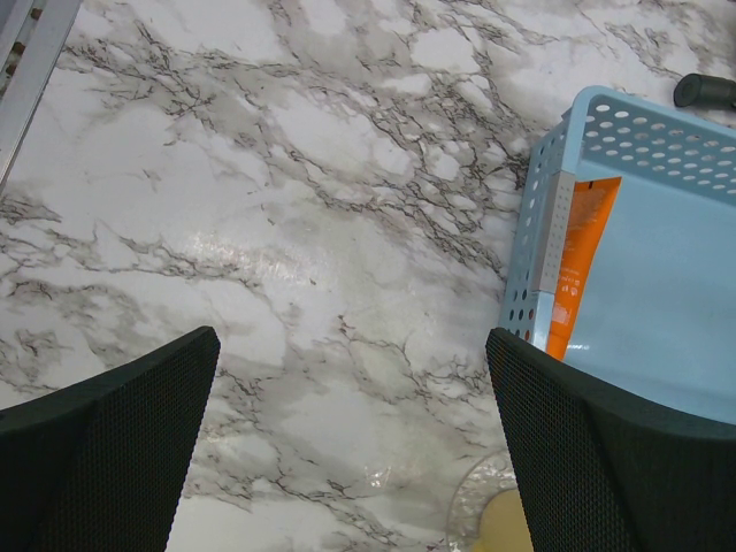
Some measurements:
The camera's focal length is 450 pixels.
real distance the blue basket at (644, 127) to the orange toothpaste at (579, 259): 108 mm
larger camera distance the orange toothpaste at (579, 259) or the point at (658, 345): The point at (658, 345)
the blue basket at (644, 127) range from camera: 320 mm
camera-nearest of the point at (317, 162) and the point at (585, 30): The point at (317, 162)
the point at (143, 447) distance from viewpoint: 103 mm
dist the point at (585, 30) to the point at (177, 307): 414 mm
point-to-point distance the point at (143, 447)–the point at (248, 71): 311 mm
